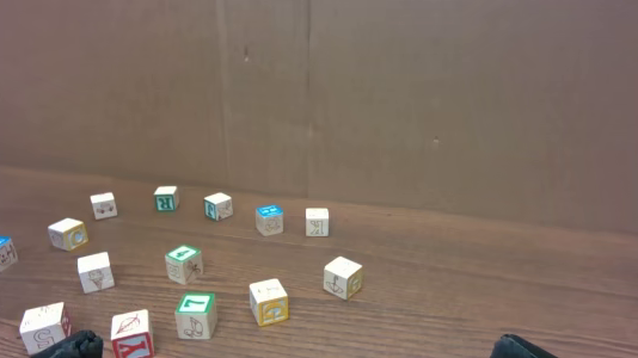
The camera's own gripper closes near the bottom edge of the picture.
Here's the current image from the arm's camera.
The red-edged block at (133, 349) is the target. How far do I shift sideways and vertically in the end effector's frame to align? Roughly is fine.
145mm left / 168mm down.
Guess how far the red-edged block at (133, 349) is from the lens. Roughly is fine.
Approximately 322mm.
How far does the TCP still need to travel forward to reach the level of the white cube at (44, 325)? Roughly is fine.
Approximately 185mm.
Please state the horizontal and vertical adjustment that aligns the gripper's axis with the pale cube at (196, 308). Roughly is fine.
99mm left / 152mm down.
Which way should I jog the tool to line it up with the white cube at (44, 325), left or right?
Left.
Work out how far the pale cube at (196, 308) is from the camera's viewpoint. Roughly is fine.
Approximately 346mm.
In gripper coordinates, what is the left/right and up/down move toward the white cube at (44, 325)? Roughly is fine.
225mm left / 155mm down.
